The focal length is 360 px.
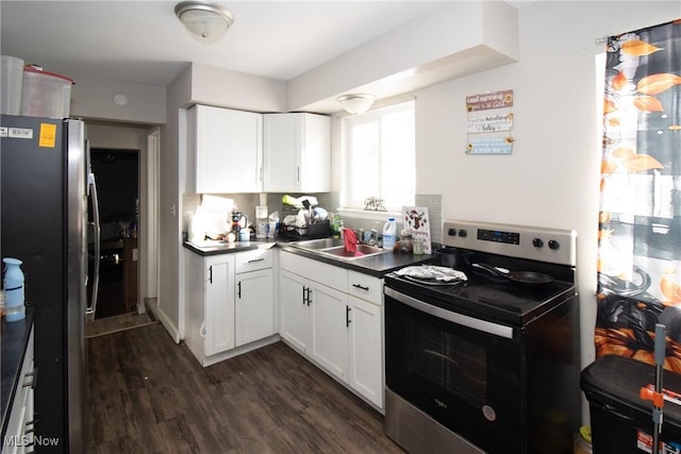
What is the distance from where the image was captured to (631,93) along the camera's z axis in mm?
1572

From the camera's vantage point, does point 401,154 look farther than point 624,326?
Yes

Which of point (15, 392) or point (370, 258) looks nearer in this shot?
point (15, 392)

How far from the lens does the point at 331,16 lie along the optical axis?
205 centimetres

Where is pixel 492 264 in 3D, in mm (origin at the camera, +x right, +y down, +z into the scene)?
(883, 217, 2104)

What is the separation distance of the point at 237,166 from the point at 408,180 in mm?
1465

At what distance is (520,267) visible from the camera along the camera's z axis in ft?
6.47

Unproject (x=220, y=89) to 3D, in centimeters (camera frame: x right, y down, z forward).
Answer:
(-97, -111, 293)

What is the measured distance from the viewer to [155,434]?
6.73ft

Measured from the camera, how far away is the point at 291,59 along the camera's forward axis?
2.72 m

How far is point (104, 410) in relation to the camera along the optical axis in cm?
226

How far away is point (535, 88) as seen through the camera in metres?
1.95

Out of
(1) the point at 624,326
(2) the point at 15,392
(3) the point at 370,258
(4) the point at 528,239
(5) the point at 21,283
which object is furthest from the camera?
(3) the point at 370,258

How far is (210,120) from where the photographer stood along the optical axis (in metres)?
2.96

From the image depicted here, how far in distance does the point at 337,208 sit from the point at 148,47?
192cm

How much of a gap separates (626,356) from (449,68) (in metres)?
1.71

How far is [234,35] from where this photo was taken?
7.59 feet

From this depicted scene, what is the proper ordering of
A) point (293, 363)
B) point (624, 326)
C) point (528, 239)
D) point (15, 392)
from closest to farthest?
point (15, 392) < point (624, 326) < point (528, 239) < point (293, 363)

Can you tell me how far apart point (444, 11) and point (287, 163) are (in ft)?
5.90

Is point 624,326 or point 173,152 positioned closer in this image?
point 624,326

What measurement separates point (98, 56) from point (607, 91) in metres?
3.25

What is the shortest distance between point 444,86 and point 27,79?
2.36m

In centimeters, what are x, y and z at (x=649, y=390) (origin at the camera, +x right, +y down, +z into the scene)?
(102, 54, 120)
